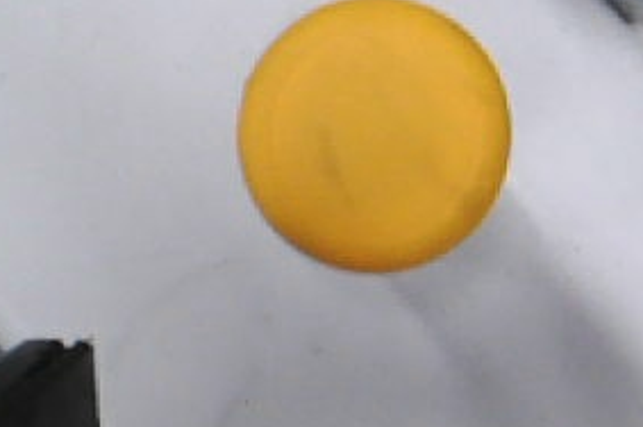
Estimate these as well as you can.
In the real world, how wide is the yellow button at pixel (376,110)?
Close to 3.8 cm.
